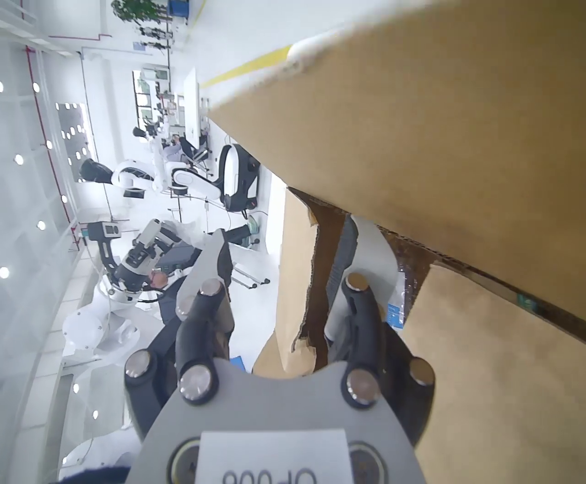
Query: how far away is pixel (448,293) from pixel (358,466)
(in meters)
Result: I'd say 0.094 m.
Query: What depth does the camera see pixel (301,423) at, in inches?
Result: 1.9 in.
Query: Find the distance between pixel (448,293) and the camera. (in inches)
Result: I'd estimate 4.2 in.
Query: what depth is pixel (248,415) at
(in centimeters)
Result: The depth is 5.1 cm.
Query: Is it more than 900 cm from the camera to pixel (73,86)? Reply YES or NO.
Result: NO
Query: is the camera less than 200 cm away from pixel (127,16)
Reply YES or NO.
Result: NO
